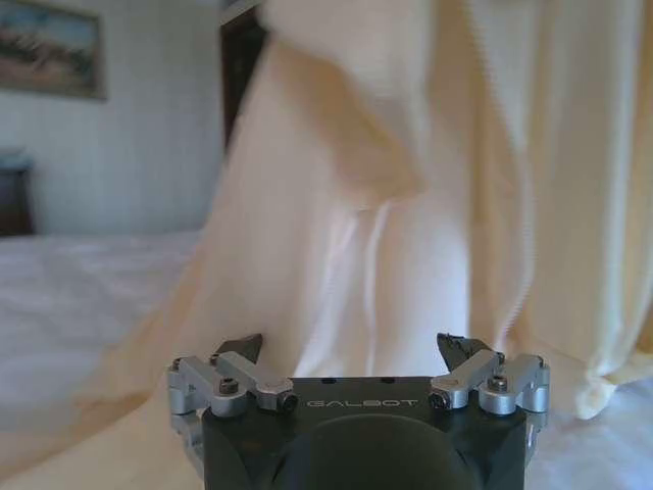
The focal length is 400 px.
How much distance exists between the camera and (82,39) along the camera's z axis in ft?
7.731

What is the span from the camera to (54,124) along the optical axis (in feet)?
7.565

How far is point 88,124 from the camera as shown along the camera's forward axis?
240.7 cm
